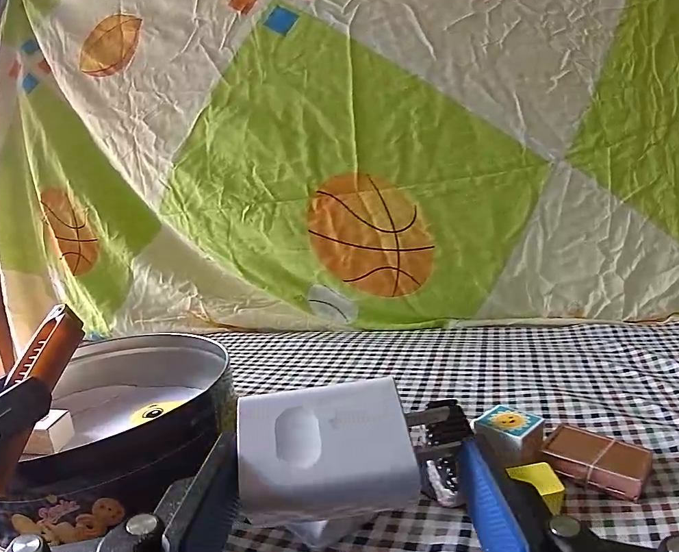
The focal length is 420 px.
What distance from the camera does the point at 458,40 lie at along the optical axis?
1.469 feet

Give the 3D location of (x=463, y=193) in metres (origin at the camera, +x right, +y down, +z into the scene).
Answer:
(0.146, -0.101, 0.481)

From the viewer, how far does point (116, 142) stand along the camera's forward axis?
1.871 ft

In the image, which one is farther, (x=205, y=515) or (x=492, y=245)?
(x=492, y=245)

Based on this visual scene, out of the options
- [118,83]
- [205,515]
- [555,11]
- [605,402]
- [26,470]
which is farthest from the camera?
[118,83]

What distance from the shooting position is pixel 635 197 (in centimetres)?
42.6

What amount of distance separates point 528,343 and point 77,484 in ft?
1.502

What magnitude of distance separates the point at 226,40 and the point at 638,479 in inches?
25.29

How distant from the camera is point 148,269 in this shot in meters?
0.615

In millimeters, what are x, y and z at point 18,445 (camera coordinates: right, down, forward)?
(-135, 64, 127)

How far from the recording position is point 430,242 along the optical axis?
501 millimetres

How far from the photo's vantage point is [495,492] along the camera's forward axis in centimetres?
8.1

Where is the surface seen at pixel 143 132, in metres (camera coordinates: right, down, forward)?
(-0.290, -0.222, 0.556)

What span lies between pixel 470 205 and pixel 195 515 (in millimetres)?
468

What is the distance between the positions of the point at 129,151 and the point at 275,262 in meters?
0.295

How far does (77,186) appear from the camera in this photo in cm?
60.5

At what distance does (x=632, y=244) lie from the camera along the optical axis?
43.7 cm

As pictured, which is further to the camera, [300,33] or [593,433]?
[300,33]

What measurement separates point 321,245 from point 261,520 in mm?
449

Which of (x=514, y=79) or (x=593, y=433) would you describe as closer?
(x=593, y=433)

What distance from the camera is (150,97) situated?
544 millimetres

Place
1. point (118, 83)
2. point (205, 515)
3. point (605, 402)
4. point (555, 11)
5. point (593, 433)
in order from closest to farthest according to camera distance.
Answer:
1. point (205, 515)
2. point (593, 433)
3. point (605, 402)
4. point (555, 11)
5. point (118, 83)

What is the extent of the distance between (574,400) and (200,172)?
52.0cm
